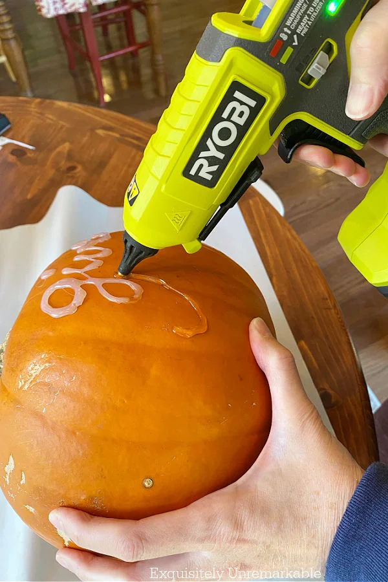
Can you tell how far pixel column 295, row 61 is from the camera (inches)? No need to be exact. It's 12 in away.
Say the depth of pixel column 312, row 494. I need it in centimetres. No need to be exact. 31 cm from the camera.
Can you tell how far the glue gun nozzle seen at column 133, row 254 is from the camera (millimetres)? The camera is 334 mm from the glue gun nozzle seen at column 133, row 254.
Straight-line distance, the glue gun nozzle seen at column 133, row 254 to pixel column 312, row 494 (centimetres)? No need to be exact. Just about 15 cm.
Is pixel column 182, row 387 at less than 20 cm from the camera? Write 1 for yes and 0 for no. 0
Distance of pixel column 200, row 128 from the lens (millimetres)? It's 297 mm away.
